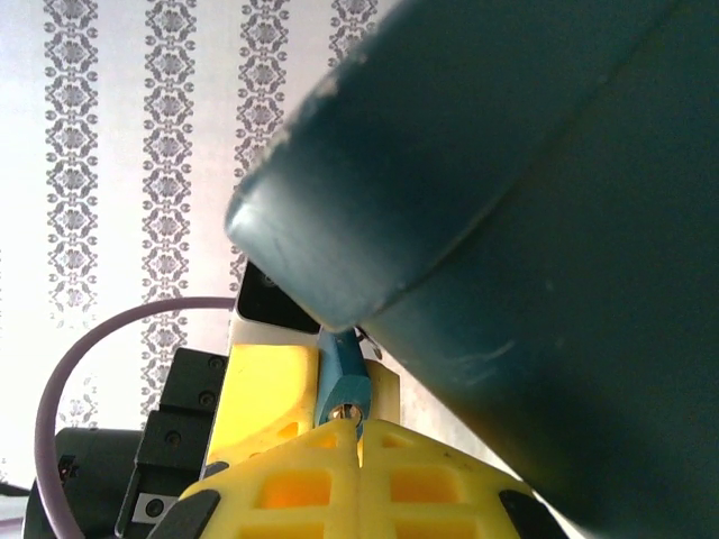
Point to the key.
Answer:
(352, 414)

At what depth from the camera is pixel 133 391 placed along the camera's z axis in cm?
71.0

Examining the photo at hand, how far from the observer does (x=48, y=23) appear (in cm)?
61.9

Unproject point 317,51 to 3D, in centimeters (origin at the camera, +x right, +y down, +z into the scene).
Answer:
(-6.5, -34.2, 67.4)

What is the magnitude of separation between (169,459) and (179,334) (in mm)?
591

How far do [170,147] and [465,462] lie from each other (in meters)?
0.70

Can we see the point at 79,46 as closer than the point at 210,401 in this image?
No

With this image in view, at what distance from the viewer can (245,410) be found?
117 millimetres

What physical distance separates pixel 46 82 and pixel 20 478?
24.51 inches

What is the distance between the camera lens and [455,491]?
6.8 cm

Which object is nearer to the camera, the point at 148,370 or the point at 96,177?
the point at 96,177

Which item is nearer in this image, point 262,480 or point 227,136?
point 262,480

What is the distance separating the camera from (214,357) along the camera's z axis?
7.06 inches

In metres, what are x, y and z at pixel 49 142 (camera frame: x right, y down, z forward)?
(-0.454, -0.194, 0.641)

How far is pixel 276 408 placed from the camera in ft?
0.37

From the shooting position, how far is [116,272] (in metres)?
0.68

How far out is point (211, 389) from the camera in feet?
0.57

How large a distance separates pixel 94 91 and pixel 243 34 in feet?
0.76
